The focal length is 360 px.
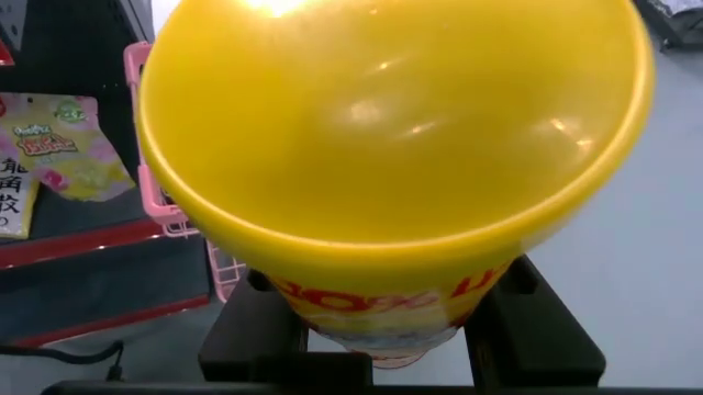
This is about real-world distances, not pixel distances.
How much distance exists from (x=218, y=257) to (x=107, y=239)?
1.266 ft

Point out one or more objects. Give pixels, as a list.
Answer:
- red chip can (397, 143)

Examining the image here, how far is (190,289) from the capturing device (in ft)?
3.202

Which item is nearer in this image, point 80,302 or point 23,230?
point 23,230

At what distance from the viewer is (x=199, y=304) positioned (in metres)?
0.995

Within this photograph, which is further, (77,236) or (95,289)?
(95,289)

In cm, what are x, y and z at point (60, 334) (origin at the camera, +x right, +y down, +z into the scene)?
(-73.5, 34.6, 91.3)

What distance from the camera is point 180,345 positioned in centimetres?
98.4

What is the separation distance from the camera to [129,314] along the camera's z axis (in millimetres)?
935

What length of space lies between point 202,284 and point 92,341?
31.7cm

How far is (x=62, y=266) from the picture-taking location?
0.950 meters

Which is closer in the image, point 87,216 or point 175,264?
point 87,216

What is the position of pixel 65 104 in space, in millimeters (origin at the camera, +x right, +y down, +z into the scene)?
(-402, -134, 506)

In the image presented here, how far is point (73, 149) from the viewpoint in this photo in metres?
0.543

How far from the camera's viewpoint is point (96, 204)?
2.081 feet

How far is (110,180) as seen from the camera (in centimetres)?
61.2

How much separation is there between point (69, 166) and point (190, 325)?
0.601m

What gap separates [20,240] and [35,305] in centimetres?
44.7
